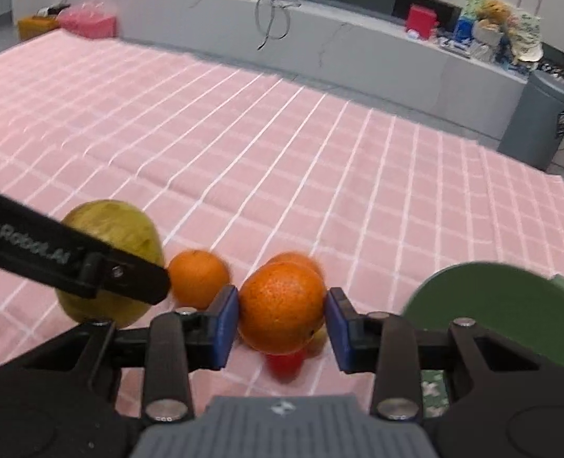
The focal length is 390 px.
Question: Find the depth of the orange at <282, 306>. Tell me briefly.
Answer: Maybe 0.14 metres.

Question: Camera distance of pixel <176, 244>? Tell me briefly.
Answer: Maybe 0.31 metres.

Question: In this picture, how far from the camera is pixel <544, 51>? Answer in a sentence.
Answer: The camera is 1.40 metres from pixel <544, 51>.

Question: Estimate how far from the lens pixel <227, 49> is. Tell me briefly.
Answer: 1.67 metres, roughly.

